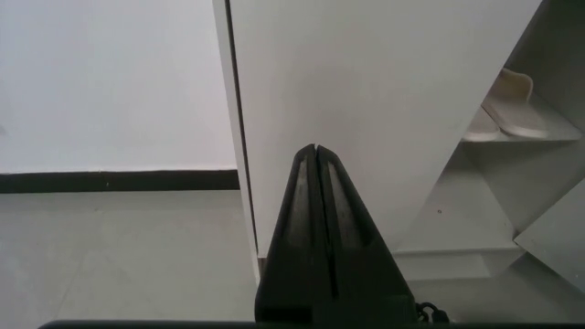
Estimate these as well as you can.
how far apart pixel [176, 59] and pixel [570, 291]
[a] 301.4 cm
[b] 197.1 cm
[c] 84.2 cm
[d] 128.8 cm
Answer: c
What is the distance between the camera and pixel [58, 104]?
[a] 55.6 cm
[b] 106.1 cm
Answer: a
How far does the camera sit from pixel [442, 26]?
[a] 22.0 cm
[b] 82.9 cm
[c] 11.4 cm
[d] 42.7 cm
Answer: a
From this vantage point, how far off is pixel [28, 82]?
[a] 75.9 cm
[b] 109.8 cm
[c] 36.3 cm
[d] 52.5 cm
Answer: d
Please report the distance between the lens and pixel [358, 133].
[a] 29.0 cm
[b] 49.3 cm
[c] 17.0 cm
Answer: a
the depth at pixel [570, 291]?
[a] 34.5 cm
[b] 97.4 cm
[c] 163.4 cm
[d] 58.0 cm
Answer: d
